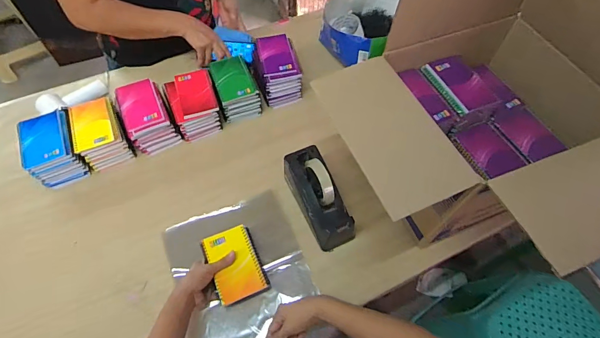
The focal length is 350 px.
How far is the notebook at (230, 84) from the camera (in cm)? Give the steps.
Opposite edges: (223, 59), (240, 98)
Real span ≈ 10.8 cm
Apparent span = √((240 − 223)² + (98 − 59)²) = 43 px
Distance from the camera = focal length × real span / apparent span = 350 × 10.8 / 43 = 87.9 cm
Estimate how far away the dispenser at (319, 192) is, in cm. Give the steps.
Opposite edges: (295, 151), (342, 244)
Real span ≈ 22.4 cm
Apparent span = √((342 − 295)² + (244 − 151)²) = 104 px
Distance from the camera = focal length × real span / apparent span = 350 × 22.4 / 104 = 75.4 cm
